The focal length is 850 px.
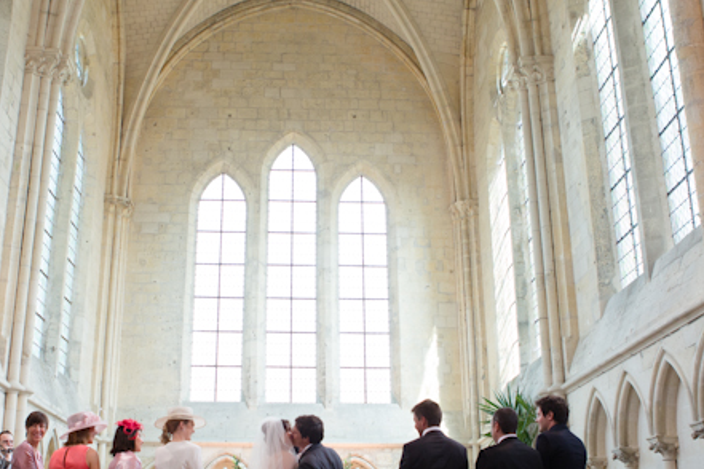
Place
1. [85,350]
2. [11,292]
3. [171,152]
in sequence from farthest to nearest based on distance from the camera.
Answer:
[171,152], [85,350], [11,292]

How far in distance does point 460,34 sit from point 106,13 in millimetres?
7101

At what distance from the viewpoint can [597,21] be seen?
468 inches

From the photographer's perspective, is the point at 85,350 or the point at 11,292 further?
the point at 85,350

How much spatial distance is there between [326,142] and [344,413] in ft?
18.7

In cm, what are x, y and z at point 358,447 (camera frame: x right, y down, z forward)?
(12, 392, 1544)

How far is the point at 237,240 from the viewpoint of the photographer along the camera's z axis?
17.4m

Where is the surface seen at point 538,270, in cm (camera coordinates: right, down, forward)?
(273, 54, 1263)

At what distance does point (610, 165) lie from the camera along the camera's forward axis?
37.6ft

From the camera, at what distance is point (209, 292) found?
1701cm

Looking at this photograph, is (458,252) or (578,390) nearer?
(578,390)

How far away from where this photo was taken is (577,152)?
12190mm

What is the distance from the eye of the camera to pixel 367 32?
738 inches

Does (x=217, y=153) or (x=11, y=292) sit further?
(x=217, y=153)

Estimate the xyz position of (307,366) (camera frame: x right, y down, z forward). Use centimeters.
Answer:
(-88, 259, 1655)

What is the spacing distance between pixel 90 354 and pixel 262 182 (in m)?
5.02

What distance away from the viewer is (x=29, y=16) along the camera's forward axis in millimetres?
12672

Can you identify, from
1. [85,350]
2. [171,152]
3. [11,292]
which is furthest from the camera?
[171,152]

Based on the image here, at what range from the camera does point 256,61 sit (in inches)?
730

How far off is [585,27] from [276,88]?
7733mm

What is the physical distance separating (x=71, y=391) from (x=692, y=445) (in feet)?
32.6

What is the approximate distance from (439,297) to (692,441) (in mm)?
8544

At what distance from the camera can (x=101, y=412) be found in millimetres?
15121
